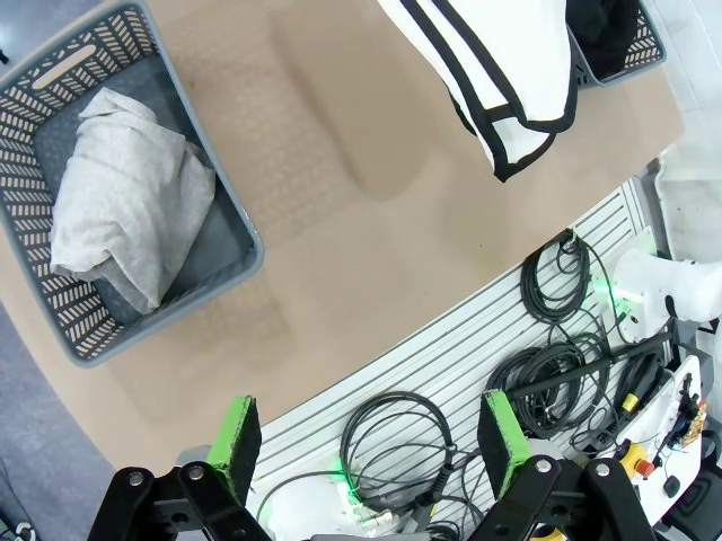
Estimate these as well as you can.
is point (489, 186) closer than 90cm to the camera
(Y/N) Y.
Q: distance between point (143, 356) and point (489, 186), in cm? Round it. About 50cm.
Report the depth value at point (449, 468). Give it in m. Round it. About 0.65m.
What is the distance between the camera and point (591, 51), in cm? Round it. About 42cm.
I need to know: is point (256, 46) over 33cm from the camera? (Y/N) Y.
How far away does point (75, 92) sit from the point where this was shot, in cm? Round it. About 37cm.
